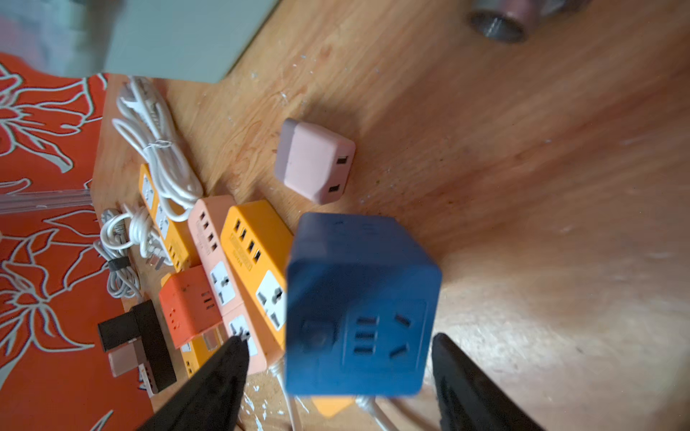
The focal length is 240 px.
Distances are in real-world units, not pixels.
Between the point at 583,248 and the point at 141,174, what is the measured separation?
1.431 feet

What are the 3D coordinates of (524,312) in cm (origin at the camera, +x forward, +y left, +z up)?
(11.5, -8.9, -4.5)

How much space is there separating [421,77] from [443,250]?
88 millimetres

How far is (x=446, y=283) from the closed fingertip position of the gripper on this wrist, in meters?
0.07

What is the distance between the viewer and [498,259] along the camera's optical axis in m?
0.12

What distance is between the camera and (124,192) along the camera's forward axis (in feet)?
1.63

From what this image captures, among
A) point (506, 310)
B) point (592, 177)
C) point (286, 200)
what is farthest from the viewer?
point (286, 200)

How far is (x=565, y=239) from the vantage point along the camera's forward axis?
0.10m

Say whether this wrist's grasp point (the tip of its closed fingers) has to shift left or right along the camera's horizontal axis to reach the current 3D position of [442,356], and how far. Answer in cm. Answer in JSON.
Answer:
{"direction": "right", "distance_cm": 3.9}

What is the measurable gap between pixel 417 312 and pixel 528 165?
3.09 inches

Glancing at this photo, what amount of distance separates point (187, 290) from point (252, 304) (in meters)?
0.07

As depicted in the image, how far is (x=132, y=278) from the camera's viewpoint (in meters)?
0.52

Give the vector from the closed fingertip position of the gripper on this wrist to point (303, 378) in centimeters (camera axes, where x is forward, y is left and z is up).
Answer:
(0.1, 1.4, -1.2)

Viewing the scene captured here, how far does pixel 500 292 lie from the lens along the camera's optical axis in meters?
0.12

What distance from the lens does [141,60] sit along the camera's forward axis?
166mm

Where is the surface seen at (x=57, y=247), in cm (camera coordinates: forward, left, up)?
(66.7, 77.7, -9.7)

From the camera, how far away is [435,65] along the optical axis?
4.86 inches

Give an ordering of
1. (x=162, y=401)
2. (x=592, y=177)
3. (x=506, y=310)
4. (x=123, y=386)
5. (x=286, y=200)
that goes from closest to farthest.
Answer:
(x=592, y=177) → (x=506, y=310) → (x=286, y=200) → (x=162, y=401) → (x=123, y=386)

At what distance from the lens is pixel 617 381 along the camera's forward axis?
0.326ft

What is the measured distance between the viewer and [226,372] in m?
0.09

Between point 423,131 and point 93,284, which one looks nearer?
point 423,131

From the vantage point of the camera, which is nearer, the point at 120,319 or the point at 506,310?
the point at 506,310

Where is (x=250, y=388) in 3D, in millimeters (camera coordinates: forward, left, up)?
(289, 104, -198)

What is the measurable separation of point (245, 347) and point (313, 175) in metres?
0.09

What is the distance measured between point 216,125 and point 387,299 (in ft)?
0.82

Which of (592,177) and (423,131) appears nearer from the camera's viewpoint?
(592,177)

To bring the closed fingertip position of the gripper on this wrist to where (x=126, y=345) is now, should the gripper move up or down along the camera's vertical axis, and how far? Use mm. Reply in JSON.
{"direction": "down", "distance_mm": 181}
